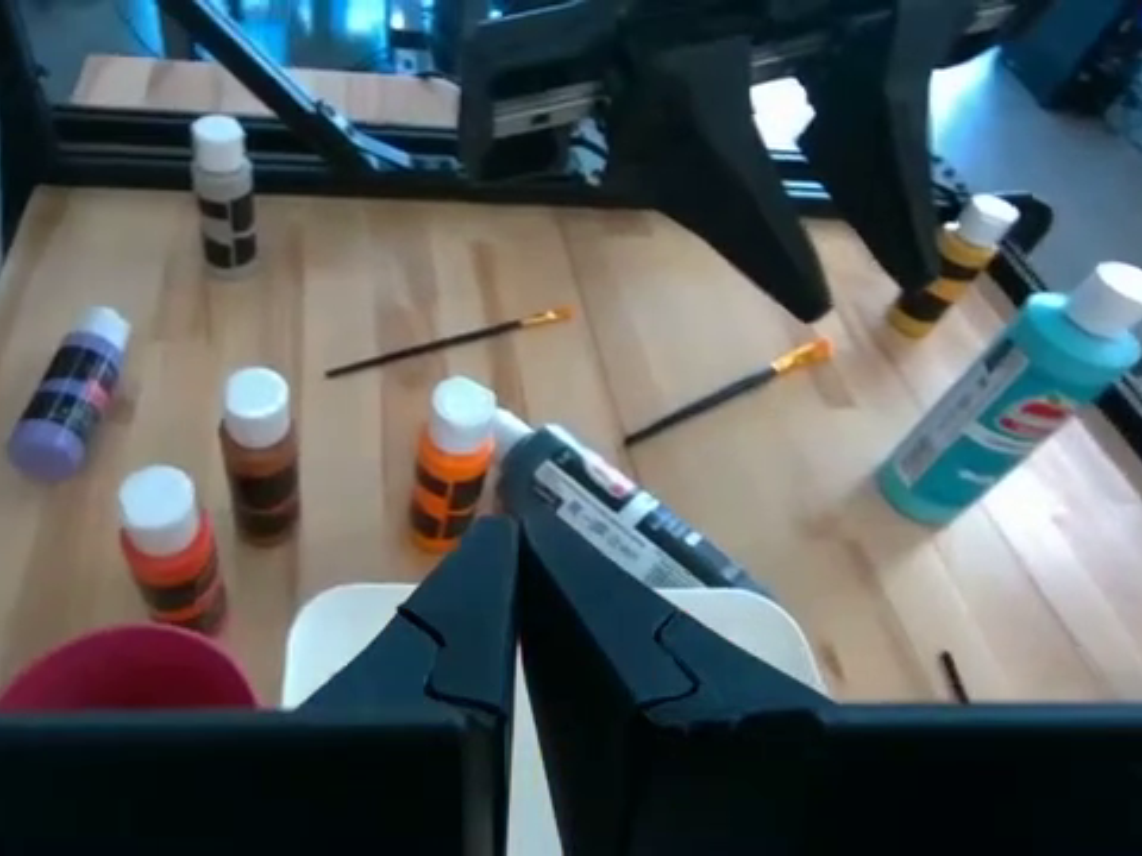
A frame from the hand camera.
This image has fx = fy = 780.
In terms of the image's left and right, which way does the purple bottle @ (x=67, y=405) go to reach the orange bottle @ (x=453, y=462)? right
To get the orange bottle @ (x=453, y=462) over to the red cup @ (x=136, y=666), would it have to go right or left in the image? left
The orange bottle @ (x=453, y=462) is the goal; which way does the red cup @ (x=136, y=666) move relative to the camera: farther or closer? farther
